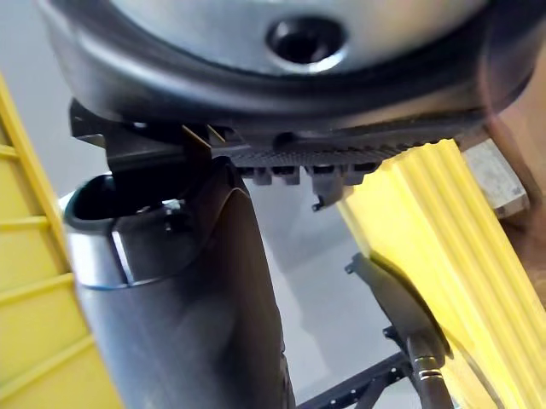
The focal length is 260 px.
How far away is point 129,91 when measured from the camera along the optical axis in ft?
0.163

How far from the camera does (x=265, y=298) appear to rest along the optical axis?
0.079 meters

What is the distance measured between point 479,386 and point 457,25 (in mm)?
289

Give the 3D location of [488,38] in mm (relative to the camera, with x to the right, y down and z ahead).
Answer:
(34, -28, 41)

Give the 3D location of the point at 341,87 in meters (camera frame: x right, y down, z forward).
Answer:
(0.012, -0.023, 0.049)

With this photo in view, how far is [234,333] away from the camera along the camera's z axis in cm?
6.2

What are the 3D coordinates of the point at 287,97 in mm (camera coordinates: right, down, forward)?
(2, -21, 49)

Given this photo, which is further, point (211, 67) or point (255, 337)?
point (255, 337)

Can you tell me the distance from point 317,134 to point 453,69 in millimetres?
29

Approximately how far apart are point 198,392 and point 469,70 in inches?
3.51

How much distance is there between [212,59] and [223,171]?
25 mm

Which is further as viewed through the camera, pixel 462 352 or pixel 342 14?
pixel 462 352

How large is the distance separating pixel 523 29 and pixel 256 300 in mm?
78

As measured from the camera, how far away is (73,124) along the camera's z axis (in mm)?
67

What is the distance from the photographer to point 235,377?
66mm

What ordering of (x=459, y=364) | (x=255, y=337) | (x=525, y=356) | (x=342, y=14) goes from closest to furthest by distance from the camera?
1. (x=342, y=14)
2. (x=255, y=337)
3. (x=525, y=356)
4. (x=459, y=364)

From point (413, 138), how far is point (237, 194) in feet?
0.152

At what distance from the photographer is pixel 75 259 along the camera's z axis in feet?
0.170

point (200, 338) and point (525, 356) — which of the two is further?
point (525, 356)

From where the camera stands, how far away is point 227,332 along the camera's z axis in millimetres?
60

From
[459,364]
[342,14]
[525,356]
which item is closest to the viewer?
[342,14]

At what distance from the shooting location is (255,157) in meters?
0.081

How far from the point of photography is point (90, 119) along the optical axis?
0.064 meters
